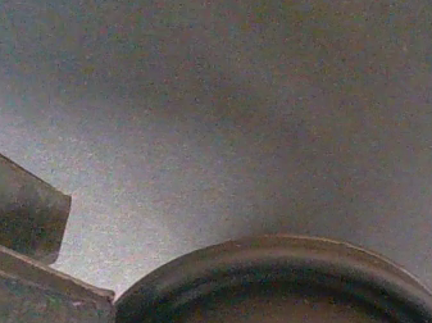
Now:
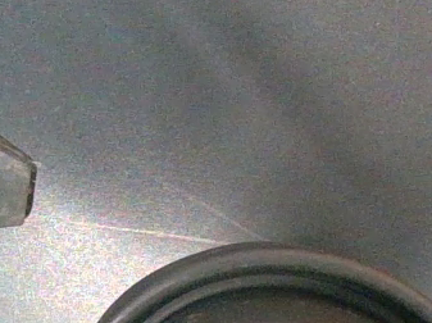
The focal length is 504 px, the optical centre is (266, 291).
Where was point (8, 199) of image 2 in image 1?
moved
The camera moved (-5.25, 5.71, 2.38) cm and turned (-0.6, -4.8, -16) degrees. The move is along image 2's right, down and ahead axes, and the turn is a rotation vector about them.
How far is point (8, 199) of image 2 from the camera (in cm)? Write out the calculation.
Match in image 1: it moved, so can't triangulate
Depth by eye ≈ 10.6 cm
